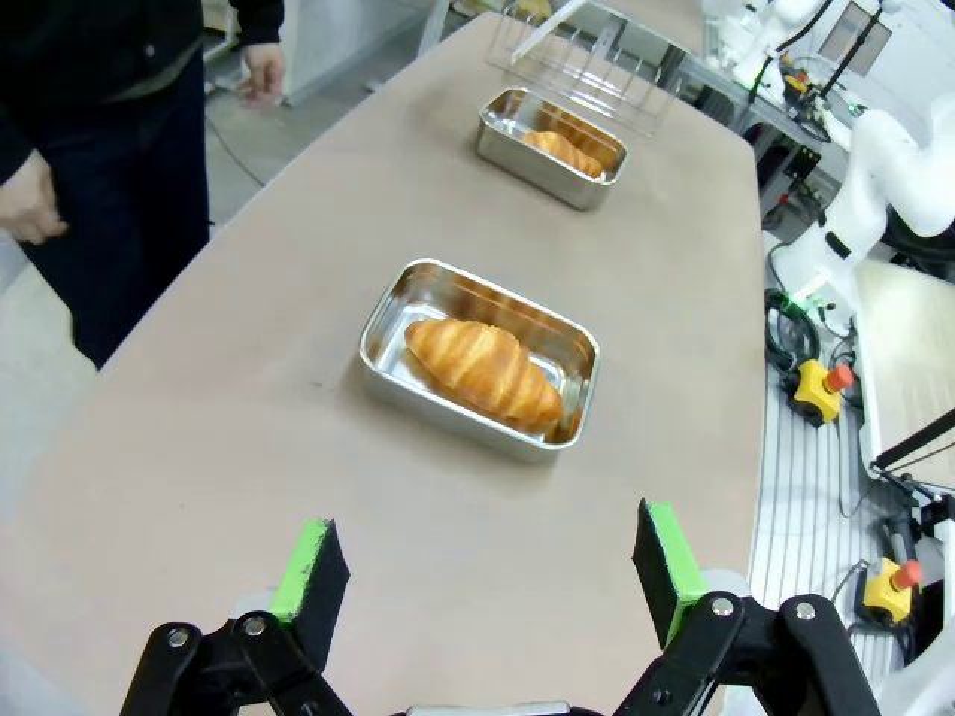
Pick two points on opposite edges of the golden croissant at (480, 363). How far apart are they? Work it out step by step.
Physical size: about 13.1 cm
Opposite edges: (437, 320), (546, 429)
Size in pixels = sqrt((546 - 437)^2 + (429 - 320)^2) = 154 px
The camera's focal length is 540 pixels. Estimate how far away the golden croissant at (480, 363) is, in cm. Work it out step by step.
Depth = focal length * physical size / size in pixels = 540 * 13.1 / 154 = 45.9 cm
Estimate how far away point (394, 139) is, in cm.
62.5
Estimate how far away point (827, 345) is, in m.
0.876
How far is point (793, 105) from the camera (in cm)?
165.0
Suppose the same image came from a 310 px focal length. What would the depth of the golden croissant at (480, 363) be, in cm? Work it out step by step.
Depth = focal length * physical size / size in pixels = 310 * 13.1 / 154 = 26.4 cm
